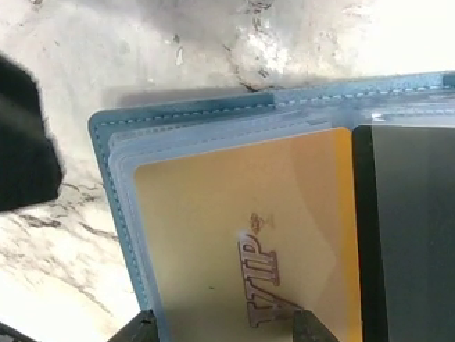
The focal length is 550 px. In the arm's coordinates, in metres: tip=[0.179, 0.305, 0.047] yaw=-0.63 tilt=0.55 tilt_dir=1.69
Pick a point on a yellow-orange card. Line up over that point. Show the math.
Yellow-orange card: pixel (251, 235)
Spot straight below the gripper: (229, 324)
Gap right in the image ≈ 0.006 m
Gap up in the image ≈ 0.026 m
Image right, in the arm's axes = (cos(yaw), sin(yaw)) = (cos(-0.63), sin(-0.63)) = (0.808, -0.589)
Image up, in the arm's axes = (-sin(yaw), cos(yaw)) = (0.589, 0.808)
Move = gap right × image right + gap up × image up = 0.006 × (0.808, -0.589) + 0.026 × (0.589, 0.808) = (0.020, 0.017) m
Target = tip + move = (0.179, 0.305) + (0.020, 0.017) = (0.199, 0.322) m
Length of the move = √(0.020² + 0.017²) = 0.026 m
Lined up to begin with (within 0.02 m)? 0.026 ≥ 0.02, so no
